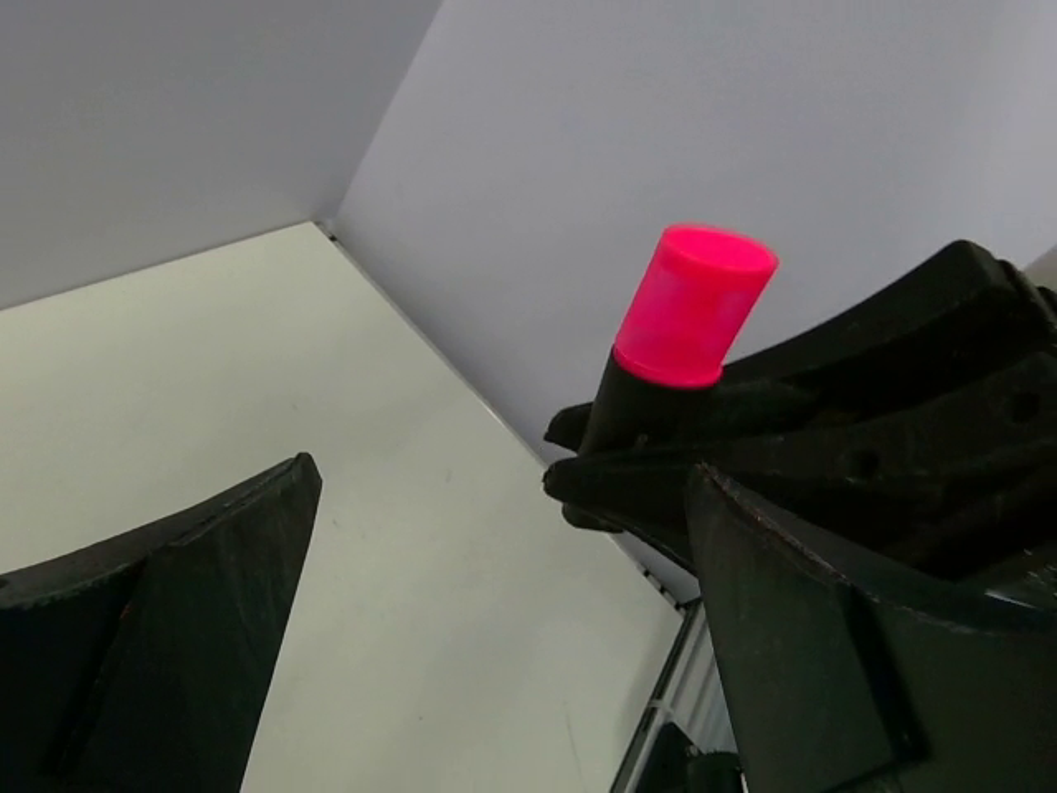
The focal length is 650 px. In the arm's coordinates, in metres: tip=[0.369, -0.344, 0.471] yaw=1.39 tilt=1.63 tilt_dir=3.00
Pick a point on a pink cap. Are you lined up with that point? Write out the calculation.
Pink cap: at (706, 276)
Going straight down, the gripper lands: below the picture
Gap right in the picture ≈ 0.012 m
Gap up in the picture ≈ 0.018 m
Picture right, in the arm's axes = (cos(yaw), sin(yaw)) = (cos(1.39), sin(1.39)) = (0.180, 0.984)
Picture up, in the arm's axes = (-sin(yaw), cos(yaw)) = (-0.984, 0.180)
Move = gap right * picture right + gap up * picture up = 0.012 * (0.180, 0.984) + 0.018 * (-0.984, 0.180) = (-0.016, 0.015) m
Target = tip + move = (0.369, -0.344) + (-0.016, 0.015) = (0.353, -0.329) m
Length of the move = sqrt((-0.016)^2 + 0.015^2) = 0.022 m
Lined up (within 0.02 m)? 0.022 >= 0.02, so no
